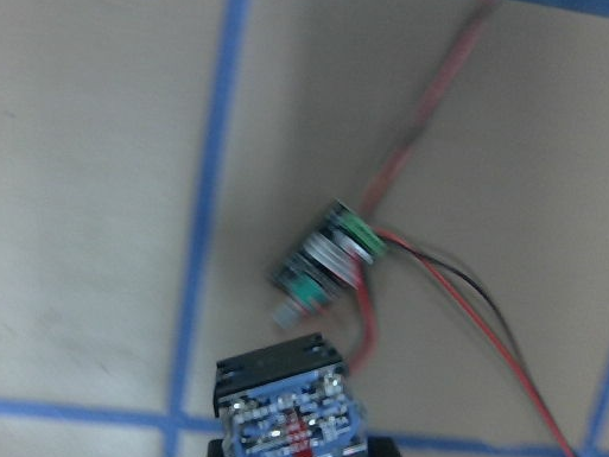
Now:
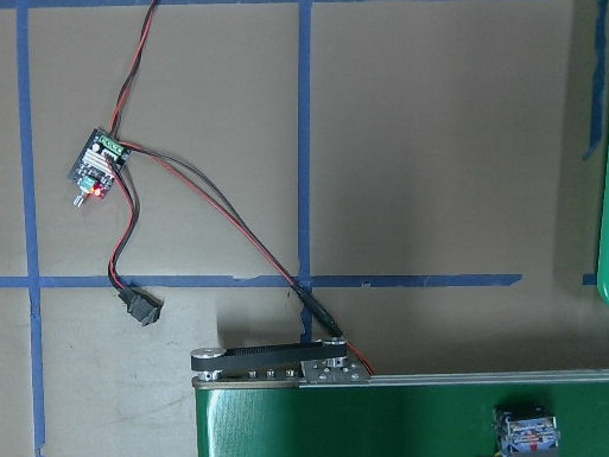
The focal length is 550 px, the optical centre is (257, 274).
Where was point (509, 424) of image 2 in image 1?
out of view
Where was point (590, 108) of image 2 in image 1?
out of view
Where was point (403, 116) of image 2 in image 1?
out of view
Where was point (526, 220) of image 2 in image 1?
out of view
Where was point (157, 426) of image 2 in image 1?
out of view
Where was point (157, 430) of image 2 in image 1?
out of view
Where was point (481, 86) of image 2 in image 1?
out of view
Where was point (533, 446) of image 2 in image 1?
out of view
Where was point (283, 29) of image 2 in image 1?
out of view
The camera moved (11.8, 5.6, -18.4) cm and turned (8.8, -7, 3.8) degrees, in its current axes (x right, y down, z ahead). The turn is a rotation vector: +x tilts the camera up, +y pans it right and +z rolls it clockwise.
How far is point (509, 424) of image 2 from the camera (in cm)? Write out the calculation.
In image 1: out of view, so can't triangulate
Depth ~ 39.9 cm
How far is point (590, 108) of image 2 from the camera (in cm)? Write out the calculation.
In image 1: out of view, so can't triangulate
Depth ~ 45.8 cm
